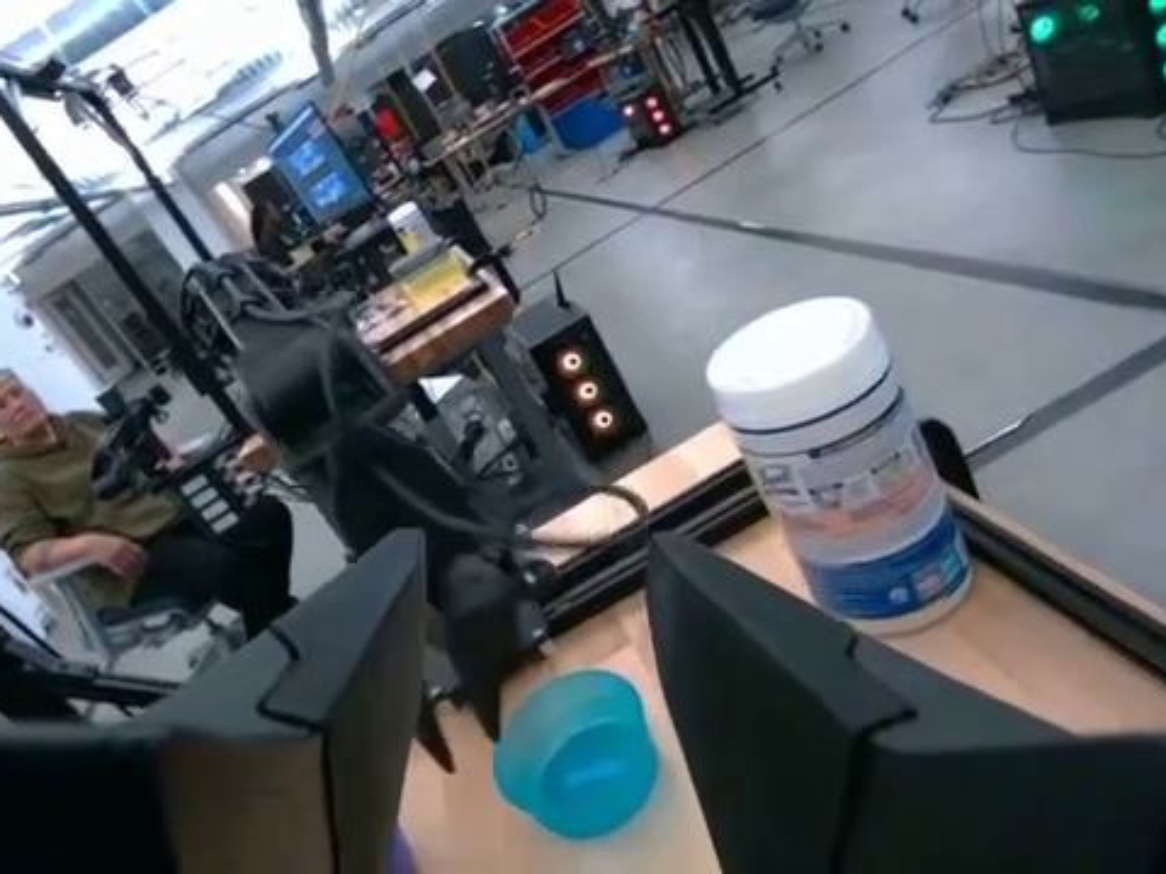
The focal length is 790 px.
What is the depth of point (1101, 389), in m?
1.783
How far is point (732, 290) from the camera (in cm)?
335.1
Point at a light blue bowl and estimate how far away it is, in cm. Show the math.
Pixel: (574, 751)
Endpoints: (495, 778), (650, 737)
Span in pixels = √((650 - 495)² + (778 - 737)²) = 160 px
Physical span ≈ 11.1 cm
Depth = focal length · physical span / span in pixels = 790 · 11.1 / 160 = 54.8 cm
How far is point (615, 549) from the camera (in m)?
0.751
